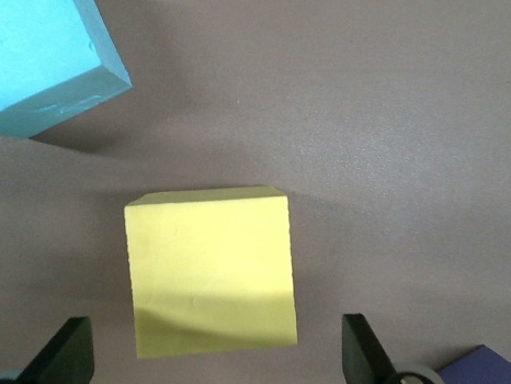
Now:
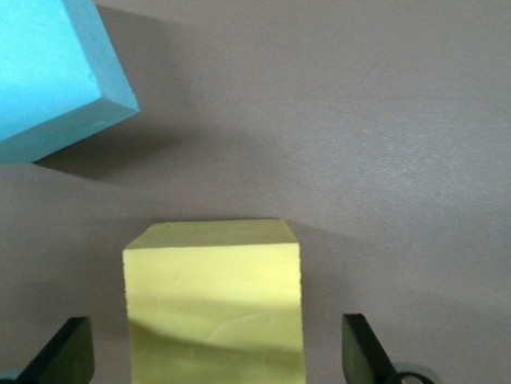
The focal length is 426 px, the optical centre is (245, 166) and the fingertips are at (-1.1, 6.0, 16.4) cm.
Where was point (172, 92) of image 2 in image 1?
[163, 69]
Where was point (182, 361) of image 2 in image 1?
[181, 313]
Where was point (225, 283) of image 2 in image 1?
[220, 235]
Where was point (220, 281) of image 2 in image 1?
[215, 233]
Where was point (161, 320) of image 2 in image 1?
[161, 272]
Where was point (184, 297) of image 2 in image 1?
[182, 249]
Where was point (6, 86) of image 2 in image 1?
[9, 55]
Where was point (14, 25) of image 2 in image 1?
out of view
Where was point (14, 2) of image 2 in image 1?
out of view
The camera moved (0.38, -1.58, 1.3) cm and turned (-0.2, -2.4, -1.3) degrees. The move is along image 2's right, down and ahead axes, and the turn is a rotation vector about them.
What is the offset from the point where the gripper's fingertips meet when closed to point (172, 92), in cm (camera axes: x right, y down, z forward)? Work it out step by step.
In image 1: (163, 69)
Lens distortion: small
Corrected for the turn = (163, 69) rotated by (0.2, 2.4, 1.3) degrees = (184, 66)
Disparity in y = 66 - 92 = -26 px
Pixels from centre = 66 - 166 = -100 px
Depth = (focal length * move down - pixels from centre * move ahead) / disparity = (426 * (-1.58) - (-100) * 1.3) / (-26) = (-673.08 - (-130)) / (-26) = -543.08 / (-26) = 20.9 cm
Right of the camera = (x - centre x) * depth / focal length = (172 - 245) * 20.9 / 426 = -3.6 cm
Down from the camera = (y - centre y) * depth / focal length = (92 - 166) * 20.9 / 426 = -3.6 cm
Offset = (right, down, depth) - fingertips = (-3.6, -3.6, 20.9) - (-1.1, 6.0, 16.4) = (-2.5, -9.6, 4.5) cm
If I closed now, would that point be between the fingertips? no
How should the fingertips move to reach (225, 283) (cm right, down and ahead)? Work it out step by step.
In image 1: (220, 235)
Lens distortion: small
Corrected for the turn = (220, 235) rotated by (0.2, 2.4, 1.3) degrees = (236, 233)
Disparity in y = 233 - 283 = -50 px
Pixels from centre = 233 - 166 = 67 px
Depth = (focal length * move down - pixels from centre * move ahead) / disparity = (426 * (-1.58) - 67 * 1.3) / (-50) = (-673.08 - 87.1) / (-50) = -760.18 / (-50) = 15.2 cm
Right of the camera = (x - centre x) * depth / focal length = (225 - 245) * 15.2 / 426 = -0.7 cm
Down from the camera = (y - centre y) * depth / focal length = (283 - 166) * 15.2 / 426 = 4.2 cm
Offset = (right, down, depth) - fingertips = (-0.7, 4.2, 15.2) - (-1.1, 6.0, 16.4) = (0.4, -1.8, -1.2) cm
If I closed now, would that point be between the fingertips? no
